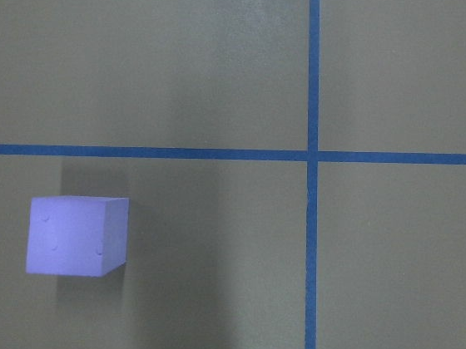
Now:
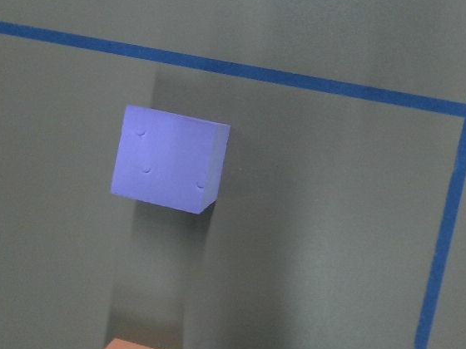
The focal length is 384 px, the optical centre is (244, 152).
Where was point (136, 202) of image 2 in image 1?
[56, 277]
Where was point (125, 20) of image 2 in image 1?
[30, 126]
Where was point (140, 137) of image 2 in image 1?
[46, 222]
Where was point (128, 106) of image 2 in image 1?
[33, 198]
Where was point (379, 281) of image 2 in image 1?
[270, 304]
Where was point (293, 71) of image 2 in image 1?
[172, 147]
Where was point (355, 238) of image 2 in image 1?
[244, 271]
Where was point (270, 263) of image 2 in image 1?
[180, 308]
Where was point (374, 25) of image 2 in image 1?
[227, 103]
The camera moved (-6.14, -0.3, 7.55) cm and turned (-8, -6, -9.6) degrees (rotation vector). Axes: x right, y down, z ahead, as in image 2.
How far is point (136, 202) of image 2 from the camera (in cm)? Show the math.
In image 1: (56, 277)
Lens distortion: small
Without the rotation = (56, 277) rotated by (8, 6, 9.6) degrees = (96, 189)
Disparity in x = 96 - 136 = -40 px
Pixels from centre = 96 - 244 = -148 px
Depth = (focal length * move right - pixels from centre * move ahead) / disparity = (384 * (-6.14) - (-148) * 7.55) / (-40) = (-2357.76 - (-1117.4)) / (-40) = -1240.36 / (-40) = 31.0 cm
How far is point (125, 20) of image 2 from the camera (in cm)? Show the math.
In image 1: (30, 126)
Lens distortion: small
Without the rotation = (30, 126) rotated by (8, 6, 9.6) degrees = (87, 43)
Disparity in x = 87 - 125 = -38 px
Pixels from centre = 87 - 244 = -157 px
Depth = (focal length * move right - pixels from centre * move ahead) / disparity = (384 * (-6.14) - (-157) * 7.55) / (-38) = (-2357.76 - (-1185.35)) / (-38) = -1172.41 / (-38) = 30.9 cm
